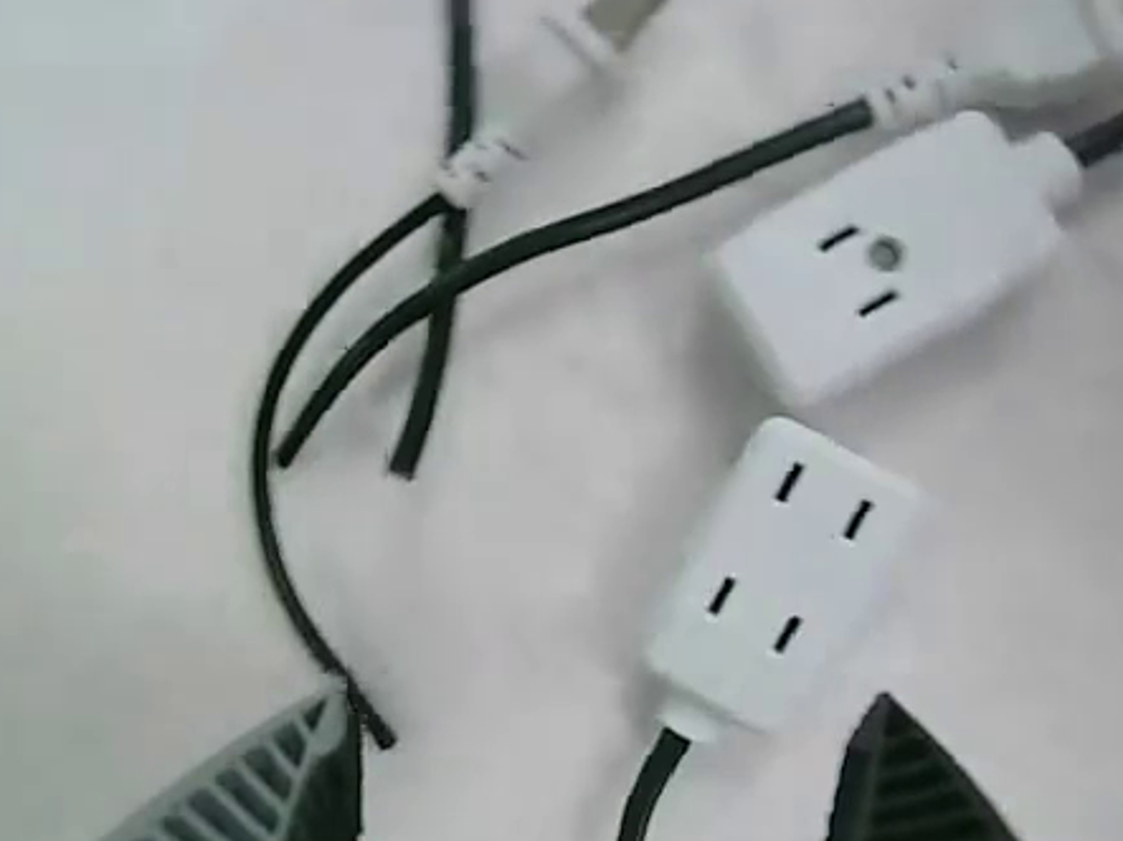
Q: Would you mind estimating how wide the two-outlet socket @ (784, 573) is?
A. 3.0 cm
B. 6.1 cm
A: A. 3.0 cm
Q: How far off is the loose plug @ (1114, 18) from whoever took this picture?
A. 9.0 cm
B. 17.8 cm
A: B. 17.8 cm
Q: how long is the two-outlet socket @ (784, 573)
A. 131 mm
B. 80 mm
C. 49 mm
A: C. 49 mm
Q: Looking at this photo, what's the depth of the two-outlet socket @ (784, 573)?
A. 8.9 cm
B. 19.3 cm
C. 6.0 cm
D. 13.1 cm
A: B. 19.3 cm
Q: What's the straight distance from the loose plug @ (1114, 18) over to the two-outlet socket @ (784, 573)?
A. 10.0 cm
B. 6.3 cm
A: A. 10.0 cm
